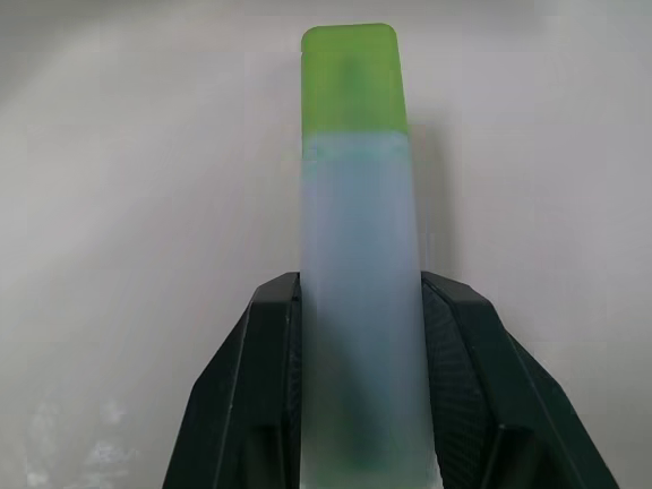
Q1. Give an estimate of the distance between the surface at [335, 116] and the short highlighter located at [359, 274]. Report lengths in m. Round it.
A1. The distance is about 0.04 m.

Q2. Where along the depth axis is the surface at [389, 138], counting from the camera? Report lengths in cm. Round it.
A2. Around 9 cm.

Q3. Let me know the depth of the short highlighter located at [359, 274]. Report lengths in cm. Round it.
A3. Its depth is about 8 cm.

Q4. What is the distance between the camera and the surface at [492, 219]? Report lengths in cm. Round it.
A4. Estimated at 13 cm.

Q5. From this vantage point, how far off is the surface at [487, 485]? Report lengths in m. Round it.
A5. Roughly 0.06 m from the viewpoint.

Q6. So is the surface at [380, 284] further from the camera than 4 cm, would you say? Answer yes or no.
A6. yes

